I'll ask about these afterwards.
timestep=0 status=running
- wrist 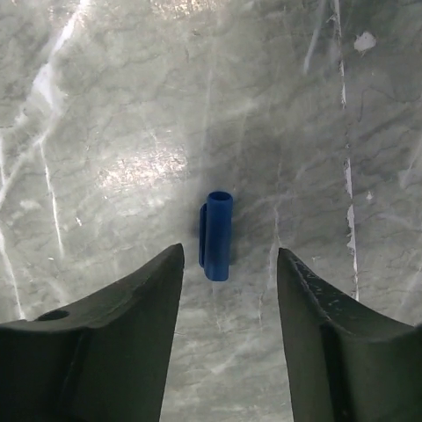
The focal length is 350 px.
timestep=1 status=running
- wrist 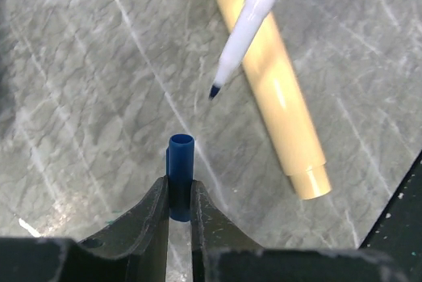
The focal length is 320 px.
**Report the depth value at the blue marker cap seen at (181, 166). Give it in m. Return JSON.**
{"estimate_m": 0.136}

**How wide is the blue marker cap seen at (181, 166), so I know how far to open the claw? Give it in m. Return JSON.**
{"estimate_m": 0.011}

